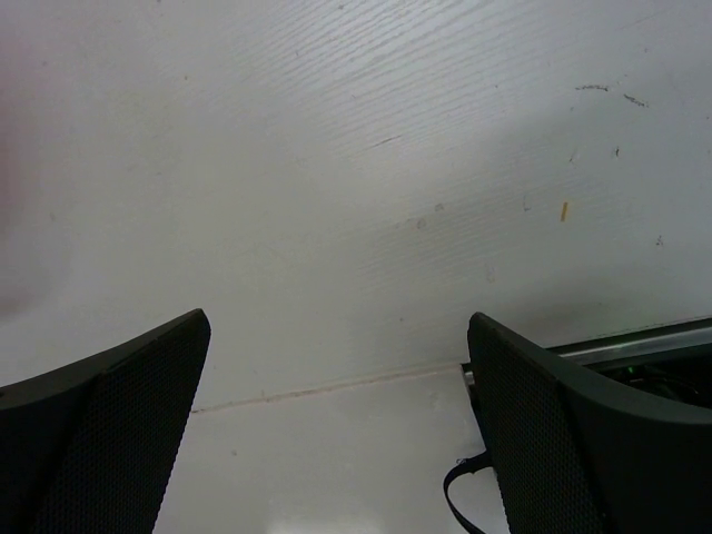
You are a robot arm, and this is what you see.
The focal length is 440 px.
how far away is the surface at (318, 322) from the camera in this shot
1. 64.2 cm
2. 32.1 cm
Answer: 2
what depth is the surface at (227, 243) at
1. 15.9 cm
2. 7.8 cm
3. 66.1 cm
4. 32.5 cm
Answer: 4
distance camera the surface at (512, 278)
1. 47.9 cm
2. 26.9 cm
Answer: 2
